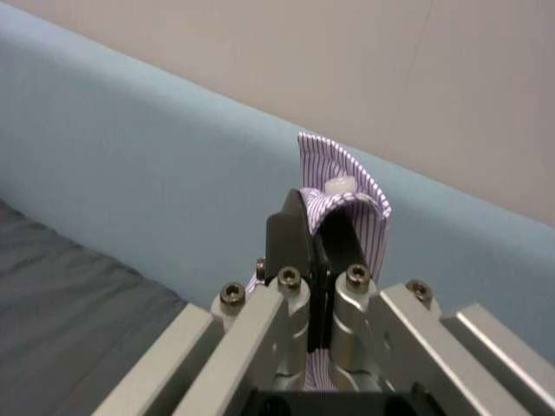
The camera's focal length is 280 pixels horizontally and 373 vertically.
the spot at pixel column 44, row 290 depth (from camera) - 59 centimeters
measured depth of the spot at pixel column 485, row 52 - 50 centimeters
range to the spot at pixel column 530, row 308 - 47 centimeters
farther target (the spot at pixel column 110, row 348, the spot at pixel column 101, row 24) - the spot at pixel column 101, row 24
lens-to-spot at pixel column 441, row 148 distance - 57 centimeters
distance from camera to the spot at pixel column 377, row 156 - 61 centimeters
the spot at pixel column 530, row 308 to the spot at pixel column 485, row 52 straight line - 34 centimeters
